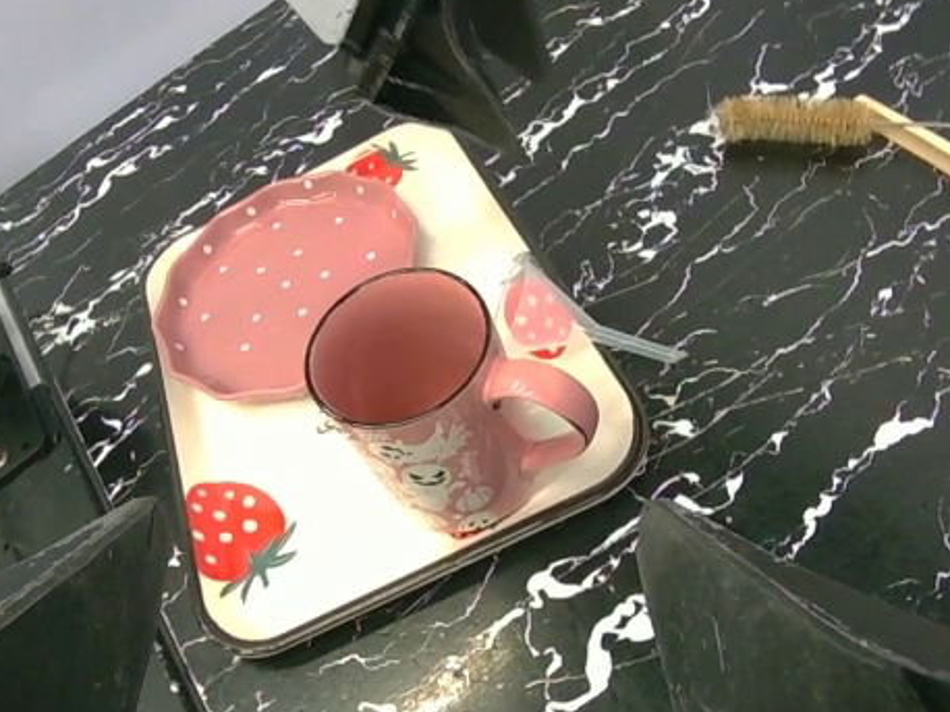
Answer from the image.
**Question:** Longest visible extent of the cup? Answer in cm. Roughly is fine.
**Answer:** Approximately 13 cm.

**Question:** Verify: width of the cup > 3 cm? Yes or no?
**Answer:** Yes.

**Question:** Can you tell me which is farther away, the brush at pixel (832, 121) or the plate at pixel (247, 295)?
**Answer:** I think the plate.

